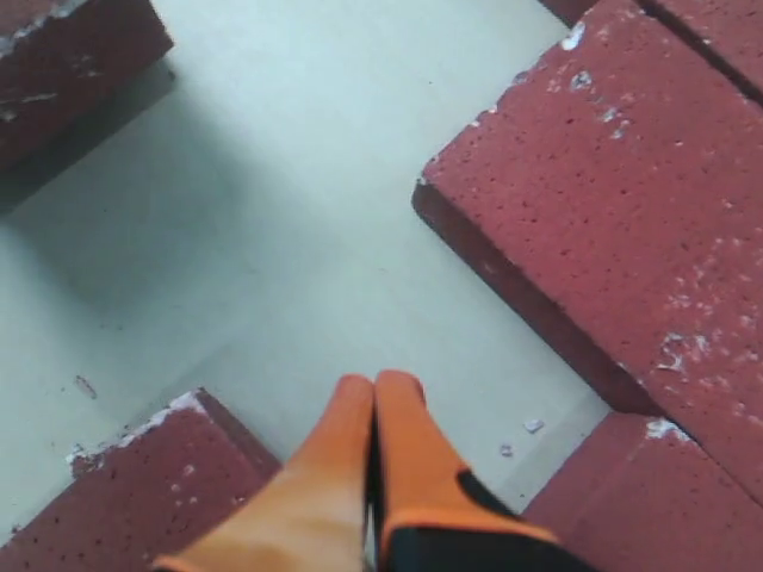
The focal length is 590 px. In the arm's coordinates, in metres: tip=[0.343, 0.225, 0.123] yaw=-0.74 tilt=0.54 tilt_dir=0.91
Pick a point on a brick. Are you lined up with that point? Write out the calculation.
Brick: at (144, 497)
Spot straight below the gripper: (386, 389)
Offset right in the picture ≈ -0.081 m
Offset up in the picture ≈ -0.035 m
Picture right, in the arm's axes = (cos(yaw), sin(yaw)) = (cos(-0.74), sin(-0.74)) = (0.738, -0.674)
Picture up, in the arm's axes = (-sin(yaw), cos(yaw)) = (0.674, 0.738)
Move = offset right · picture right + offset up · picture up = -0.081 · (0.738, -0.674) + (-0.035) · (0.674, 0.738) = (-0.083, 0.029) m
Goal = tip + move = (0.343, 0.225) + (-0.083, 0.029) = (0.260, 0.254) m
Distance to move = √((-0.083)² + 0.029²) = 0.088 m
Lined up (within 0.02 m)? 0.088 ≥ 0.02, so no
